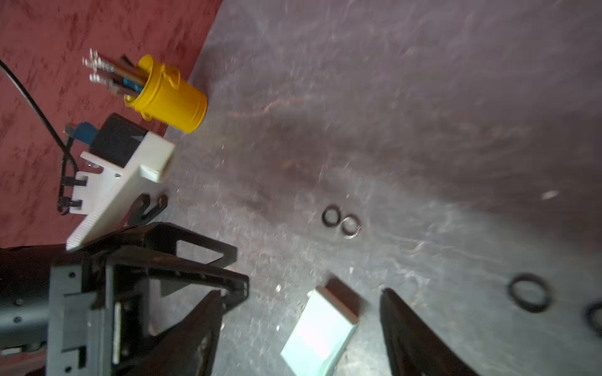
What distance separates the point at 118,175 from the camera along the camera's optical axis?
0.15 metres

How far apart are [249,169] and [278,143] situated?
0.07 m

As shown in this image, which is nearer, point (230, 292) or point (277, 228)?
point (230, 292)

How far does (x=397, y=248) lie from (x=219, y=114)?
1.293ft

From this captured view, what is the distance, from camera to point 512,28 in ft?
0.70

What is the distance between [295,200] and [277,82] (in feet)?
0.66

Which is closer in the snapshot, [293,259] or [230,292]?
[230,292]

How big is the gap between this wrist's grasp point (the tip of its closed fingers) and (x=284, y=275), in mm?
198

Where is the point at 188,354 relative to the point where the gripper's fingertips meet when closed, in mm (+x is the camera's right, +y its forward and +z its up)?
(-36, -26, -2)

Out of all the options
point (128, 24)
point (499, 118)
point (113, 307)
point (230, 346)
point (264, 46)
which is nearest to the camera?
point (113, 307)

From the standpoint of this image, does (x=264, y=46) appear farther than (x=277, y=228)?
Yes

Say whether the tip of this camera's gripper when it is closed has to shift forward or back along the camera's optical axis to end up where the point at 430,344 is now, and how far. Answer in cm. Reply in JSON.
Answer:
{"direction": "back", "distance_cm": 2.8}

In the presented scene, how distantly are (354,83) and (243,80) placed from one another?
234 mm

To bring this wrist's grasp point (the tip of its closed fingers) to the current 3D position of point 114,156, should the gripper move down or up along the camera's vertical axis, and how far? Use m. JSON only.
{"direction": "up", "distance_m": 0.068}

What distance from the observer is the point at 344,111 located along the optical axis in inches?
11.39

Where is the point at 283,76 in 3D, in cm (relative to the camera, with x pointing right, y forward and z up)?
(-2.3, 36.3, 17.2)

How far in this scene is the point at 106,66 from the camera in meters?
0.32

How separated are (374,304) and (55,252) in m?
0.27

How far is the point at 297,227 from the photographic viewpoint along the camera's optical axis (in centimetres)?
28.8

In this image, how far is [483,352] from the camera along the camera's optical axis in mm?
175

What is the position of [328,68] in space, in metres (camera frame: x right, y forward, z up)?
(0.047, 0.319, 0.162)

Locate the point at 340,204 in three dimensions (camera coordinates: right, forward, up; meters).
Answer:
(0.055, 0.264, -0.023)

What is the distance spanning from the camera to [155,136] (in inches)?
6.07

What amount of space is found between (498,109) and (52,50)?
2.188 ft

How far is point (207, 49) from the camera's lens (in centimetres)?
51.7

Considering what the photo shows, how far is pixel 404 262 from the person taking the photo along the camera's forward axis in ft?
0.71

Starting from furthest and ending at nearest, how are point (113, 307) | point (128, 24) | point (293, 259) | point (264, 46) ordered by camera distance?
point (128, 24)
point (264, 46)
point (293, 259)
point (113, 307)
